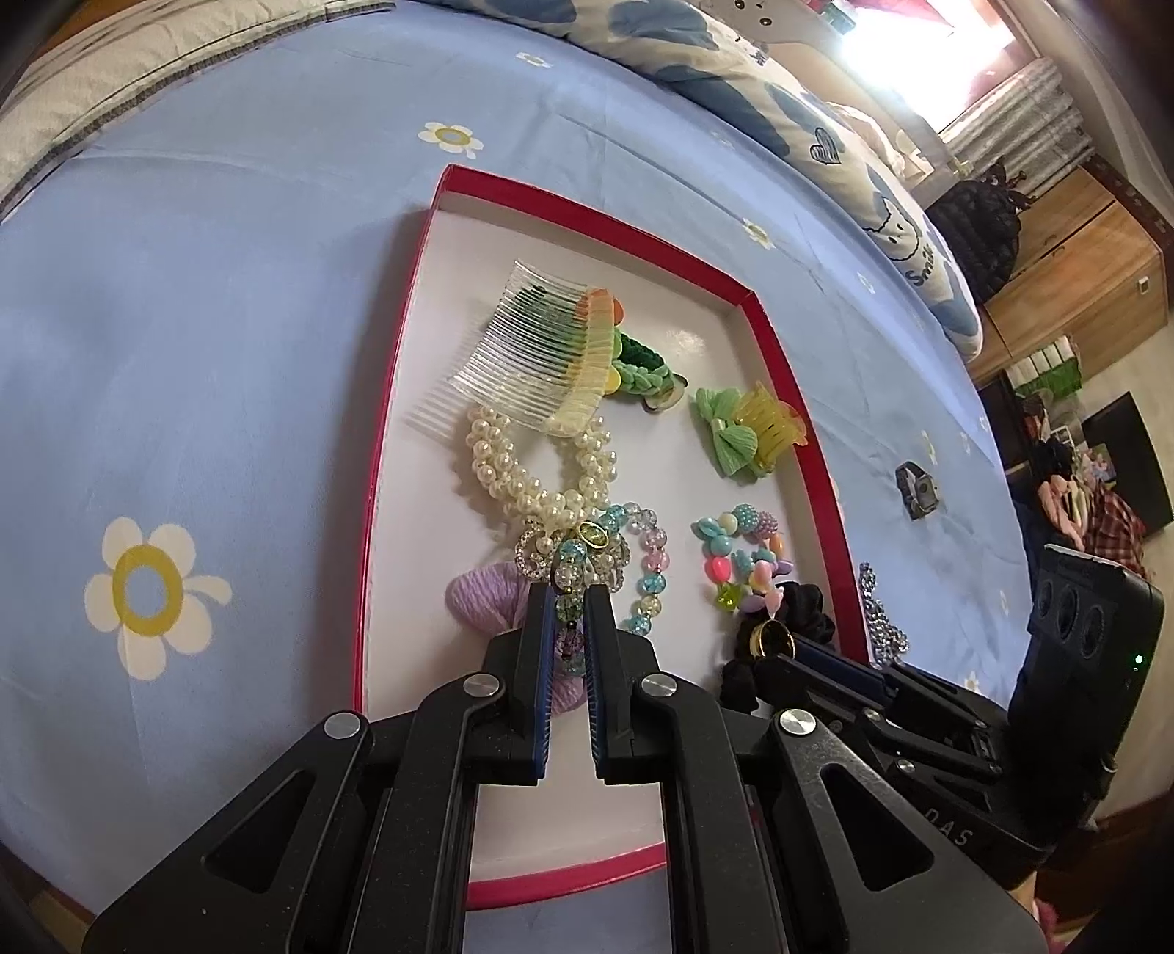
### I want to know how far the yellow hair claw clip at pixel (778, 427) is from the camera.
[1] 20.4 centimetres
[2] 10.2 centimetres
[1] 20.4 centimetres

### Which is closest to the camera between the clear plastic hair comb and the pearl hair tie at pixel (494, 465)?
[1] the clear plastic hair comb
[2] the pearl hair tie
[2] the pearl hair tie

